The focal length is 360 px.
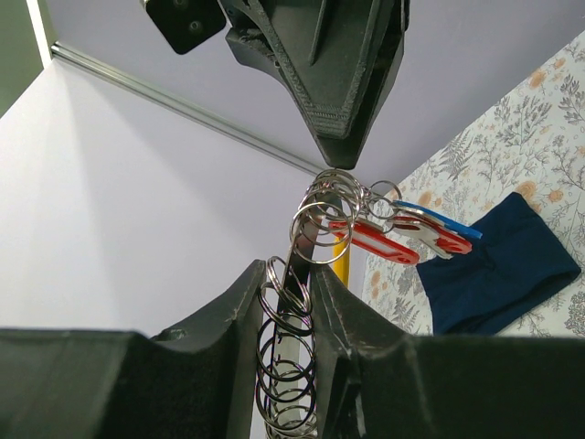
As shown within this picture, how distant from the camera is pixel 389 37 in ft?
0.525

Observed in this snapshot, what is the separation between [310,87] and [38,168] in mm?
824

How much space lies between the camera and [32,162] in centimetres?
74.7

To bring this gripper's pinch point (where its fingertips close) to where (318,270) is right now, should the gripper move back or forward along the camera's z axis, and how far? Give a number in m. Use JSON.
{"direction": "back", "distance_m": 0.022}

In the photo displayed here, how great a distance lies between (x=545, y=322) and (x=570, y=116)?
0.306 m

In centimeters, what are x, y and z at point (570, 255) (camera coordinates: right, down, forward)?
(34.1, 3.9, 43.4)

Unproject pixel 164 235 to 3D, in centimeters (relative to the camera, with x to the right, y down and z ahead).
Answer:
(-29.3, 2.5, 79.4)

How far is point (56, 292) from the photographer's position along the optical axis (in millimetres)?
667

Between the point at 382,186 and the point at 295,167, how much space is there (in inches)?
10.21

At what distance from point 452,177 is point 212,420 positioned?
76.5 cm

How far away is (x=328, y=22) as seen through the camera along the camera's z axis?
14.1cm

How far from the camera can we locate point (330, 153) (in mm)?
145

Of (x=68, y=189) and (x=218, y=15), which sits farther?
(x=68, y=189)

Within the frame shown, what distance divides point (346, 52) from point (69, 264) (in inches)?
29.19

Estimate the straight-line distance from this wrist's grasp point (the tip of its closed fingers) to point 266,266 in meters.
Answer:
0.017

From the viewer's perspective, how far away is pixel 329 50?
0.139m

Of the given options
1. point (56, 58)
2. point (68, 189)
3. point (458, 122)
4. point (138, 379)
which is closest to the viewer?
point (138, 379)

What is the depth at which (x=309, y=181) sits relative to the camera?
1031 mm

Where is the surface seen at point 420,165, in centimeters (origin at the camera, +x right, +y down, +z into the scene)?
(33.3, -15.8, 94.4)

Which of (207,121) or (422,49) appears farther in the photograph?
(207,121)

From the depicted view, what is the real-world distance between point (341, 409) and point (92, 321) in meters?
0.742

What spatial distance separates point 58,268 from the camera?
26.97 inches

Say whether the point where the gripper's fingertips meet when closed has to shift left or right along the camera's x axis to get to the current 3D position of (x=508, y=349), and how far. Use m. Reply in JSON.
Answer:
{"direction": "right", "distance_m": 0.023}

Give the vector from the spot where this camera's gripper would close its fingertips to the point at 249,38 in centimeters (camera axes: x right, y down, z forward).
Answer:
(-2.1, -12.0, 4.4)

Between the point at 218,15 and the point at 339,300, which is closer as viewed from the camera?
the point at 339,300

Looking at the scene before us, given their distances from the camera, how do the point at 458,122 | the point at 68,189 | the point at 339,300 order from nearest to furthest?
the point at 339,300 < the point at 68,189 < the point at 458,122

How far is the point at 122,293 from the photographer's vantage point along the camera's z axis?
0.711 metres
